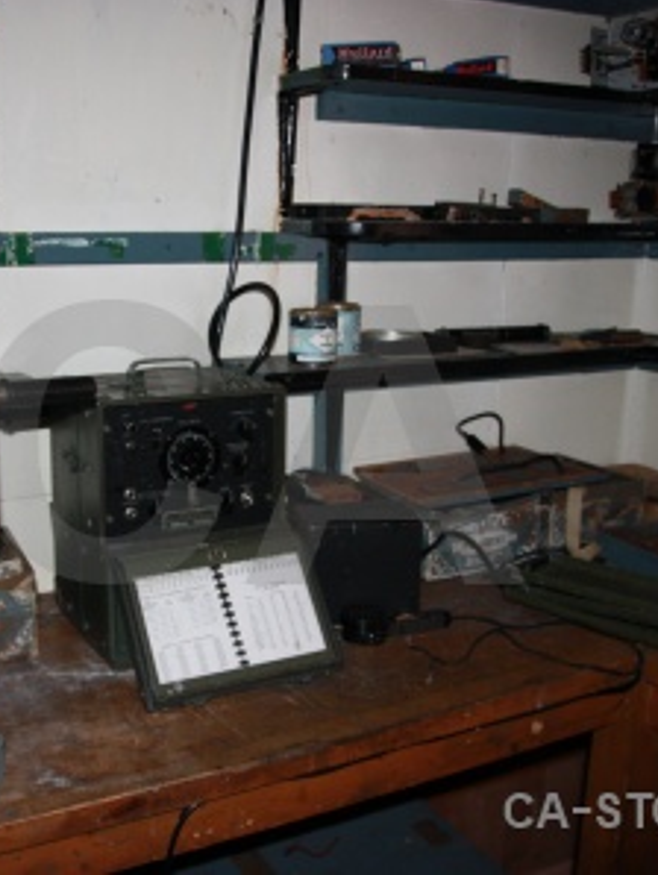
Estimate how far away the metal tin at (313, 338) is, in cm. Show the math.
Opposite edges: (312, 307), (312, 364)
True size ≈ 11.5 cm
Size in the image = 364 - 307 = 57 px
Focal length ≈ 940 px
Distance from the camera = focal length · true size / size in the image = 940 · 11.5 / 57 = 189.6 cm
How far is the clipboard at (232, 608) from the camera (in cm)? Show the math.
Opposite edges: (132, 640), (319, 595)
True size ≈ 31.6 cm
Size in the image = √((319 - 132)² + (640 - 595)²) = 192 px
Distance from the camera = focal length · true size / size in the image = 940 · 31.6 / 192 = 154.7 cm
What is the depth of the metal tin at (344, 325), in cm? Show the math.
Opposite edges: (341, 301), (355, 355)
True size ≈ 11.6 cm
Size in the image = √((355 - 341)² + (355 - 301)²) = 56 px
Distance from the camera = focal length · true size / size in the image = 940 · 11.6 / 56 = 194.7 cm
